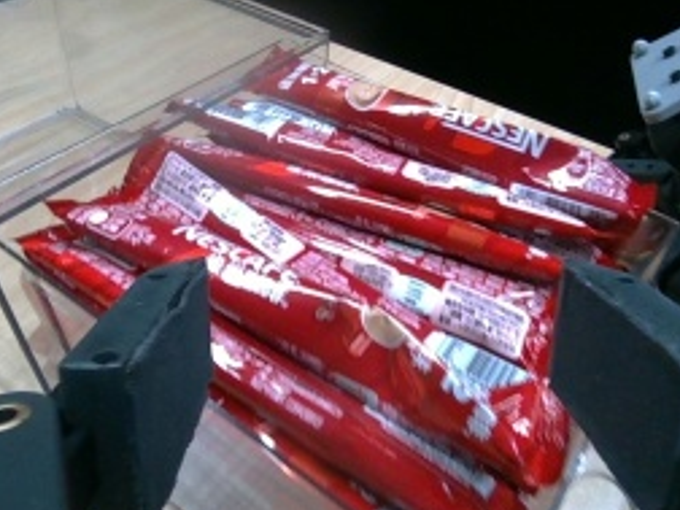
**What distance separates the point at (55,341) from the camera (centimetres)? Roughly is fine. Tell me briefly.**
The point at (55,341) sits about 18 centimeters away.

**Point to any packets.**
(365,271)

